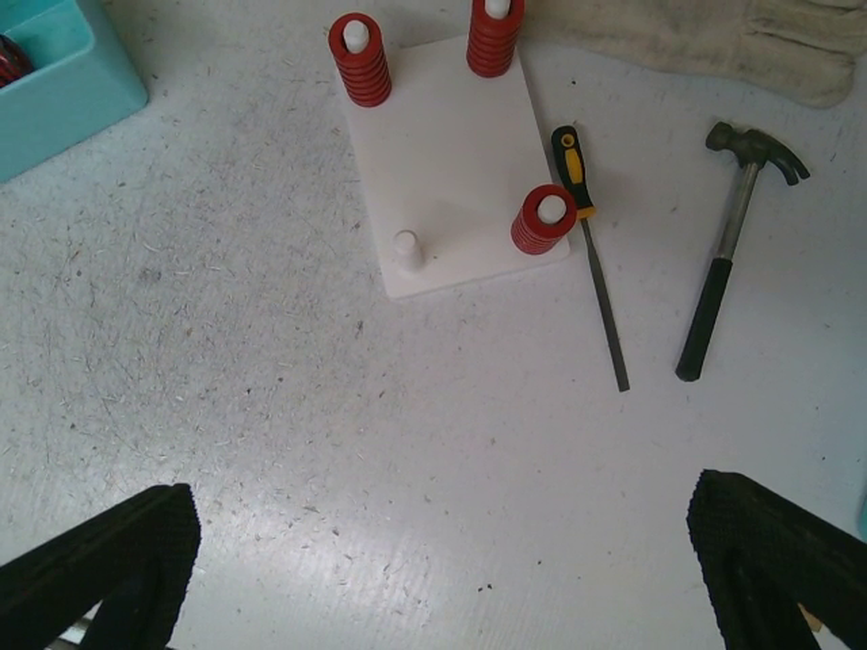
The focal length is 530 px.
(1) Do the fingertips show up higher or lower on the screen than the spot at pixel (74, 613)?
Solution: higher
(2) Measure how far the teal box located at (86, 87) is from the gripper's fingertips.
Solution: 0.352 m
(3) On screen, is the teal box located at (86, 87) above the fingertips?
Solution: yes
